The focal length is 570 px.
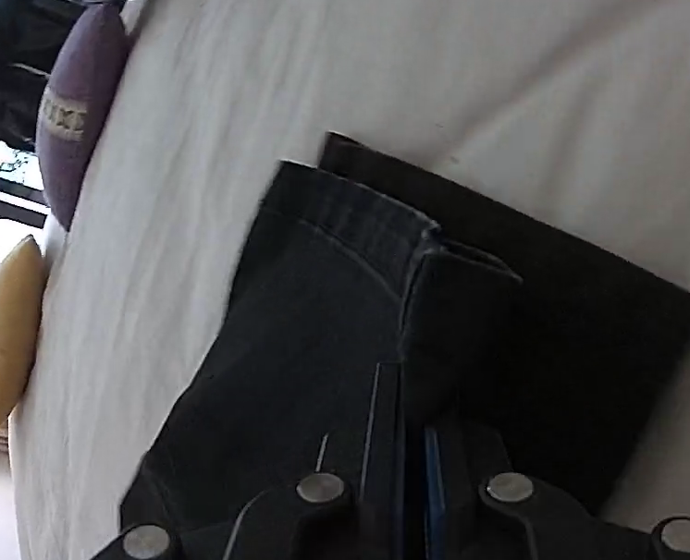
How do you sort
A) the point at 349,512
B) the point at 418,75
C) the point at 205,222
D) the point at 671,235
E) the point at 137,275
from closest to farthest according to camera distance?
the point at 349,512 < the point at 671,235 < the point at 418,75 < the point at 205,222 < the point at 137,275

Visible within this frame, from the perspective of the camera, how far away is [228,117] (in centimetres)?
41.6

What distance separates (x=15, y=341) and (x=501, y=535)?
1.283 metres

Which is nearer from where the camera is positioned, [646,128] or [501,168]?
[646,128]

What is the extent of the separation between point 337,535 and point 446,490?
0.018 metres

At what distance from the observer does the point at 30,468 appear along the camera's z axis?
0.838 meters

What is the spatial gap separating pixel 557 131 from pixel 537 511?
5.26 inches

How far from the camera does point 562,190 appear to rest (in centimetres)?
16.4

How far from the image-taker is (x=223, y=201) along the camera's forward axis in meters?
0.372

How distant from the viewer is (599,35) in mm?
163

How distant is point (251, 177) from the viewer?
34.6 cm

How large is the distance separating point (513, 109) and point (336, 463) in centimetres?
14.6

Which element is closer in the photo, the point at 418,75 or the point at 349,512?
the point at 349,512

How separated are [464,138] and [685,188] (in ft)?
0.303

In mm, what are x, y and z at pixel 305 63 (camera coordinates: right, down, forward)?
(-26, -133, 333)

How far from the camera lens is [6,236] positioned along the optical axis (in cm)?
306.2

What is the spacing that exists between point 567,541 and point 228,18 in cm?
55.9

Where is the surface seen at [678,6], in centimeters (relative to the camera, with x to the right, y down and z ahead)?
(10.4, -8.5, 14.0)

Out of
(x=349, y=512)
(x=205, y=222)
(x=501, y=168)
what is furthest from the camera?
(x=205, y=222)

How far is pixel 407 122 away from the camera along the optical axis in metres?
0.235

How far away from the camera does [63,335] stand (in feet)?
2.531

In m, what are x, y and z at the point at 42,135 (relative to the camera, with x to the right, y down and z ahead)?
(-0.681, -0.302, 1.101)
